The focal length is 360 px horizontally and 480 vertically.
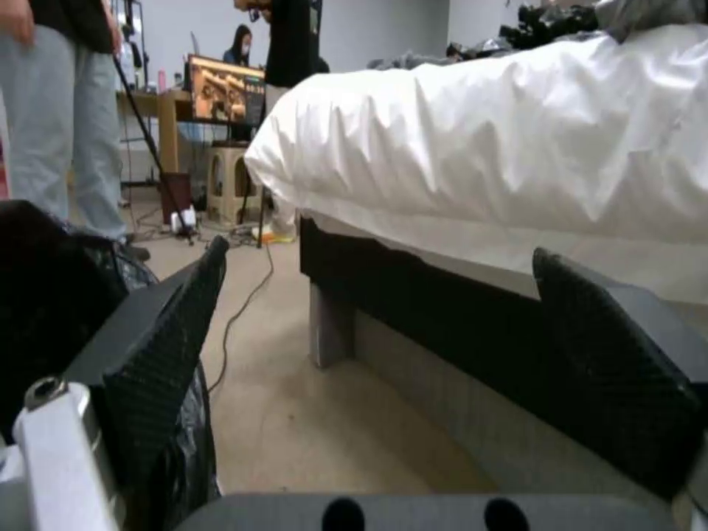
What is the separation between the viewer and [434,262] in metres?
0.526

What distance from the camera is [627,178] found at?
0.316 meters

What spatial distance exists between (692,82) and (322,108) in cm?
52.6

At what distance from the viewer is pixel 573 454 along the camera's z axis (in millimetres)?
443

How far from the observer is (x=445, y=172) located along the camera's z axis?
465mm

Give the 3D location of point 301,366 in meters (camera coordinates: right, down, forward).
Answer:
(-0.137, 0.191, 0.899)

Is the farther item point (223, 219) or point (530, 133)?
point (223, 219)

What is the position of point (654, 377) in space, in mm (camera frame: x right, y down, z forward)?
(61, 17, 72)

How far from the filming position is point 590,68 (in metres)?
0.354

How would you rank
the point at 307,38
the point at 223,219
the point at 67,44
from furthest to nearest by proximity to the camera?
the point at 223,219
the point at 307,38
the point at 67,44

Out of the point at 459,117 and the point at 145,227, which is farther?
the point at 145,227

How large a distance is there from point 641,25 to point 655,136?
0.320 feet

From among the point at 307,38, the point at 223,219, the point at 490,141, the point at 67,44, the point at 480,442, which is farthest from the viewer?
the point at 223,219

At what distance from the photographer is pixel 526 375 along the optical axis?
47.2 centimetres

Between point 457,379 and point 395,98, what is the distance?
14.87 inches

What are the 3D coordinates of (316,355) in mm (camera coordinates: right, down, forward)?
(-99, 171, 908)

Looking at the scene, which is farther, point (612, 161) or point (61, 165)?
point (61, 165)

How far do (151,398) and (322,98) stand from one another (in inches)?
26.37

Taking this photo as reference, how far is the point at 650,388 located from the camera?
7.3 cm

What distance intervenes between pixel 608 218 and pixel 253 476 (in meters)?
0.564

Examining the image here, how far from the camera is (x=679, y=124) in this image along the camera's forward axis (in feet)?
0.957

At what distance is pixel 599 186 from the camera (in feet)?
1.098

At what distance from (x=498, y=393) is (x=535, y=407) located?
52 millimetres
